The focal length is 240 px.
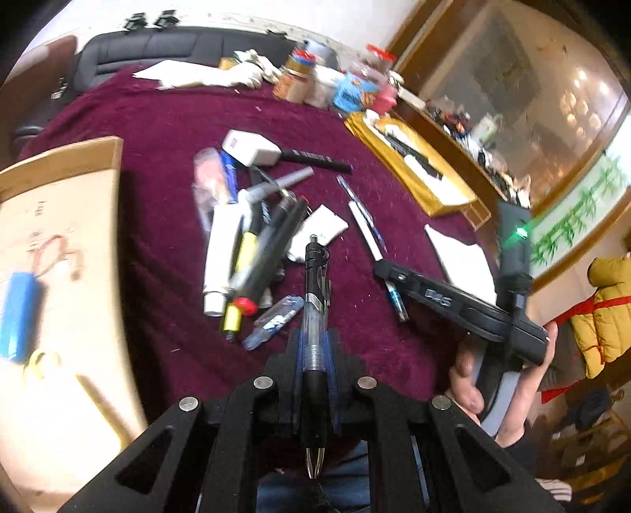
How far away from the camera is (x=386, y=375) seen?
0.656 ft

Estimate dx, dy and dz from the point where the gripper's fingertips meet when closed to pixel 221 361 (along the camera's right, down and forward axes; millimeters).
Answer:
(-60, 25, 16)

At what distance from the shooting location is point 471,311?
13.6 cm

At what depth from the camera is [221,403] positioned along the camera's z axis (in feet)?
0.223

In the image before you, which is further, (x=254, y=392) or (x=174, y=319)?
(x=174, y=319)

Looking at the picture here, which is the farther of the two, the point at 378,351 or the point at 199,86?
the point at 199,86

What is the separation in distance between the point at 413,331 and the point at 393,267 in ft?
0.254

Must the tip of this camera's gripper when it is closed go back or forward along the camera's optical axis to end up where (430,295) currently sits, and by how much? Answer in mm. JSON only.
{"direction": "forward", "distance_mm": 28}

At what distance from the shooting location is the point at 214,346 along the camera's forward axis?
0.150 meters

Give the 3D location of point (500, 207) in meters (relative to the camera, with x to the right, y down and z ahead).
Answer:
(0.140, -0.048, 0.136)

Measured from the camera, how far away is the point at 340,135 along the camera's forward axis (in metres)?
0.466

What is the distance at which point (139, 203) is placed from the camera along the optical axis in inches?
7.35

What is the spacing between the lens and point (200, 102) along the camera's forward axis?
33.9cm

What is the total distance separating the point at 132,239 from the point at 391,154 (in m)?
0.479

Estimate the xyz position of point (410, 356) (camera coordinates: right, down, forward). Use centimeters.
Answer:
(10.1, 8.7, 22.3)

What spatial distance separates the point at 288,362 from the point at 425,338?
0.684 ft

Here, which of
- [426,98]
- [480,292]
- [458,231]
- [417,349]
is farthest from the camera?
[426,98]

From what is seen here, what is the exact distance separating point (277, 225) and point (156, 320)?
12.9 centimetres

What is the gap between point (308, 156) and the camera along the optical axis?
0.329 metres

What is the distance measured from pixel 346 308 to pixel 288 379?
145 millimetres

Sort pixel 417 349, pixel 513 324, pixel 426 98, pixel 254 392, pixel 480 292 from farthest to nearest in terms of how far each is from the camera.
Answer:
pixel 426 98, pixel 480 292, pixel 417 349, pixel 513 324, pixel 254 392

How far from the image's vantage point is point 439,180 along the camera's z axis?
54.0 cm

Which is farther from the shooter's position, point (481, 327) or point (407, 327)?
point (407, 327)

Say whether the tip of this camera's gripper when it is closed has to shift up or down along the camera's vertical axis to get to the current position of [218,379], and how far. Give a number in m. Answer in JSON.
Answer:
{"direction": "down", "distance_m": 0.035}

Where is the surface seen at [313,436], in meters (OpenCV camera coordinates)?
(0.001, 0.067, 0.083)

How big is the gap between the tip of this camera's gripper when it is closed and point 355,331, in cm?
9.5

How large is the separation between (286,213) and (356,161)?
265 mm
